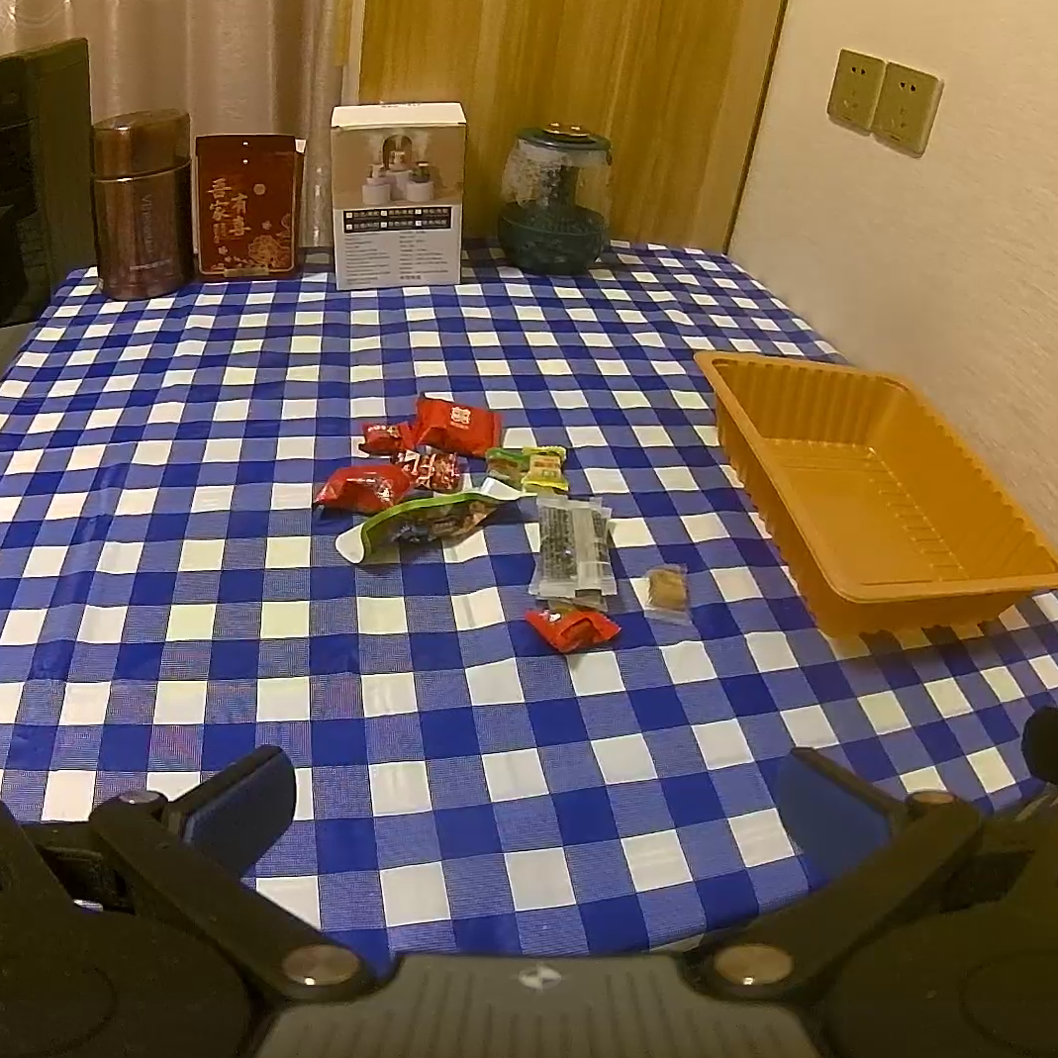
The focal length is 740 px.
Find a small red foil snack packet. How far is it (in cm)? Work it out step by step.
Location: (372, 485)
Opposite edges: (319, 492), (414, 485)
Span in the image = √((414 − 319)² + (492 − 485)²) = 95 px
Real span ≈ 6.0 cm
Distance = focal length × real span ÷ span in the image = 740 × 6.0 ÷ 95 = 46.7 cm
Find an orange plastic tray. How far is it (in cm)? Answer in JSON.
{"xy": [890, 522], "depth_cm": 52.9}
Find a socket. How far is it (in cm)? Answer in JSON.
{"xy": [856, 83], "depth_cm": 61.7}
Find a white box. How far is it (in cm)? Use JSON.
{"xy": [395, 154], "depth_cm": 62.3}
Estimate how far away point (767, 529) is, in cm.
49.9
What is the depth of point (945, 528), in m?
0.52
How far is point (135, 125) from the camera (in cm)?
54.8
